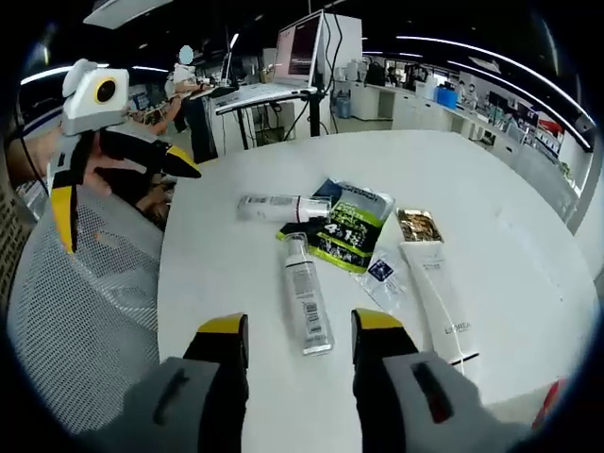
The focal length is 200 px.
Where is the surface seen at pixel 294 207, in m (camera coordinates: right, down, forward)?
(-0.007, -0.023, 0.240)

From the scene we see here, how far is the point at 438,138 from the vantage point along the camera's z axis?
565 millimetres

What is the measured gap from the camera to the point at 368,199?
0.29 meters

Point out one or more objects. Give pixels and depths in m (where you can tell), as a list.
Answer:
- tube (439,293): 0.152 m
- packet (382,274): 0.196 m
- sachet (354,226): 0.248 m
- mesh chair (80,311)

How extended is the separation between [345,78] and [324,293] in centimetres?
416.0

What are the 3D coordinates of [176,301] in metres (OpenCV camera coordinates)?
(-0.138, 0.085, 0.180)

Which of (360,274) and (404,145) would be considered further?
(404,145)

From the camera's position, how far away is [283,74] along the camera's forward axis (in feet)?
1.72

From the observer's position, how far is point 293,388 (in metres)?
0.12

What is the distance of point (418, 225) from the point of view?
0.25 m

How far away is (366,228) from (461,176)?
0.36m

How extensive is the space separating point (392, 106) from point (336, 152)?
3.56 metres

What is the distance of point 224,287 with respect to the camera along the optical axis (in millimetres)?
195

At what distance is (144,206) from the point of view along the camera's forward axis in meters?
0.56

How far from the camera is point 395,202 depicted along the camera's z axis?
286mm

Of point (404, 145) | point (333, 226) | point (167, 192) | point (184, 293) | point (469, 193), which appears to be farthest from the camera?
point (167, 192)

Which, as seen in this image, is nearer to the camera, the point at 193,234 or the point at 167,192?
the point at 193,234

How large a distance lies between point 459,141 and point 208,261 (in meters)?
0.95
